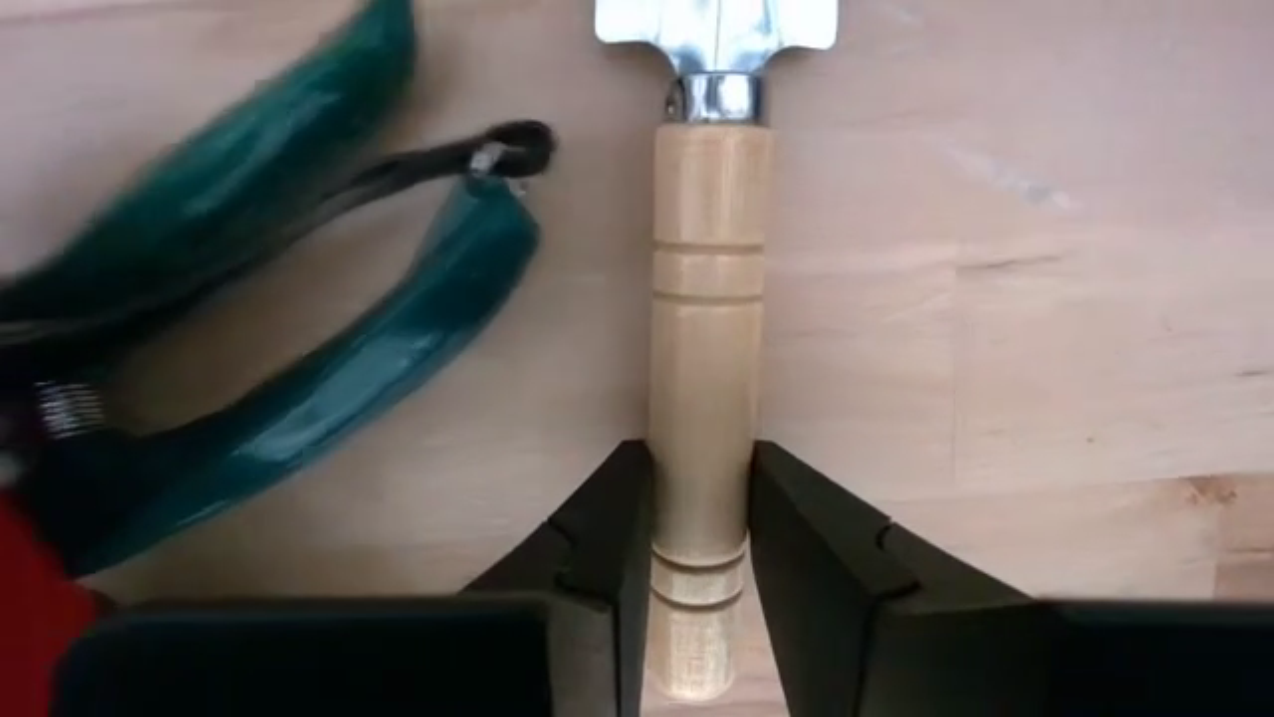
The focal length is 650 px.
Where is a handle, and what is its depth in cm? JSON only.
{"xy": [713, 158], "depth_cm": 8.5}
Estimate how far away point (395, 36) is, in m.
0.087
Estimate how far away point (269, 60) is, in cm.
10.0
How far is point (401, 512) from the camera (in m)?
0.120
